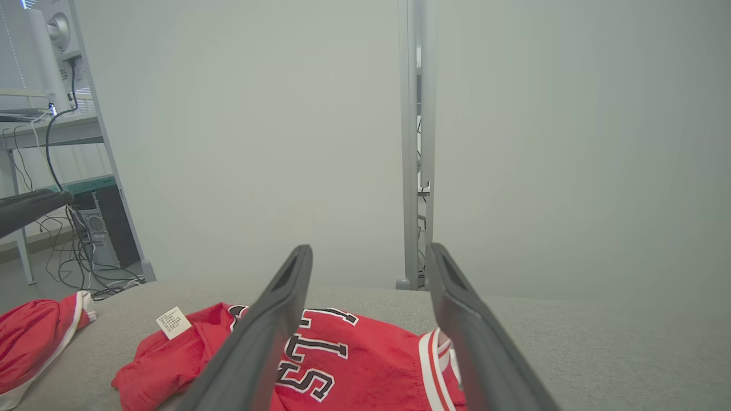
Q: Can you tell me whether the shelf at (61, 132) or the point at (105, 237) is closer to the camera?
A: The shelf at (61, 132)
Q: camera to the point at (277, 56) distance pls
A: 677 mm
Q: Between the shelf at (61, 132) and the point at (673, 224), what's the distance?
A: 1718 mm
Q: Which one's further back, the point at (673, 224) or the point at (358, 327)?
A: The point at (673, 224)
